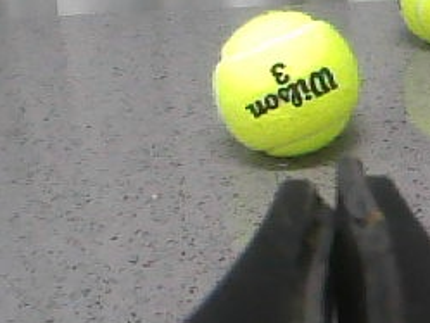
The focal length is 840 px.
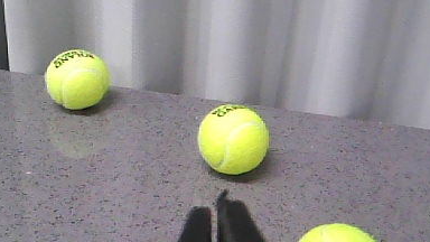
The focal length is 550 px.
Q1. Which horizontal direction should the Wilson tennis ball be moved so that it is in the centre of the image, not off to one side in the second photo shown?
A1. right

